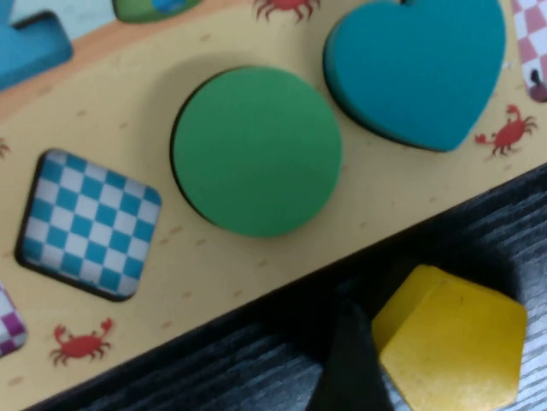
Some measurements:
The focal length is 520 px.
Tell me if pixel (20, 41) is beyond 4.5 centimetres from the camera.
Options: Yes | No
Yes
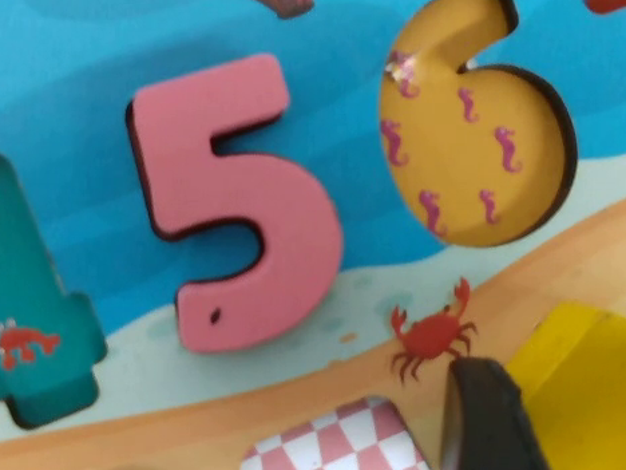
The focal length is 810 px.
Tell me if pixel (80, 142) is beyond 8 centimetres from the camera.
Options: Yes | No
Yes
